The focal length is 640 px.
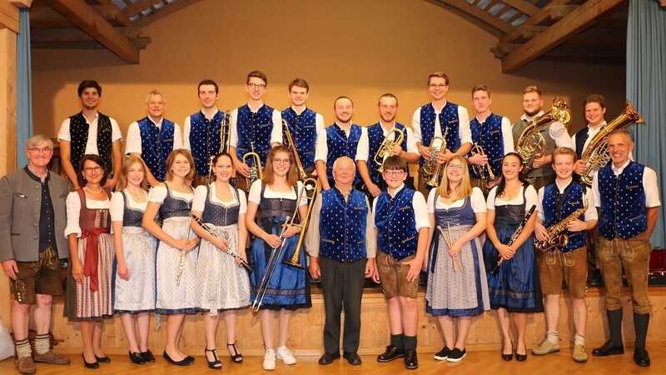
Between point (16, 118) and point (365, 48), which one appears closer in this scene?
point (16, 118)

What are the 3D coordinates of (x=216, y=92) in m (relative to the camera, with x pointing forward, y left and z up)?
(5.60, 1.02, 0.84)

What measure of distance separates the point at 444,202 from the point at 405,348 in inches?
42.5

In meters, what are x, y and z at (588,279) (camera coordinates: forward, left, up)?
(5.28, -2.12, -0.76)

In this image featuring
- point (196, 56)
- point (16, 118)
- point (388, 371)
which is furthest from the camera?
point (196, 56)

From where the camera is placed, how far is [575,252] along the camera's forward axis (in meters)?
4.70

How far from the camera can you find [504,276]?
4.70 m

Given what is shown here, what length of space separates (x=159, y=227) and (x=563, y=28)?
563 cm

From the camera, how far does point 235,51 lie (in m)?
9.41

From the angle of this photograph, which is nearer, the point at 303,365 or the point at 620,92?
the point at 303,365

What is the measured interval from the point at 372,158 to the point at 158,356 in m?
2.33

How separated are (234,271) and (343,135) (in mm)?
1573

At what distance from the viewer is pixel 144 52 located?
938 cm

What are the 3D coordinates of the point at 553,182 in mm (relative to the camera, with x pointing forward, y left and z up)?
(5324, -1836, 38)

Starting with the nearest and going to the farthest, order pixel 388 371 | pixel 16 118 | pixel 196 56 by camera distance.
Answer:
pixel 388 371
pixel 16 118
pixel 196 56

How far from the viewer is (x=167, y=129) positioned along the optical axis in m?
5.61

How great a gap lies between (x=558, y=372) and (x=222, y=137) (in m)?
3.21

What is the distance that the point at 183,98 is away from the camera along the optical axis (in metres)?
9.34

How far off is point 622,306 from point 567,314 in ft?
1.38

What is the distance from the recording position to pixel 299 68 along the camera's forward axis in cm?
943

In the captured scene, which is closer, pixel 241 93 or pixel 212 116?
pixel 212 116

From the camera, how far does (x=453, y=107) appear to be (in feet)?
18.3

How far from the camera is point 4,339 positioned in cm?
468
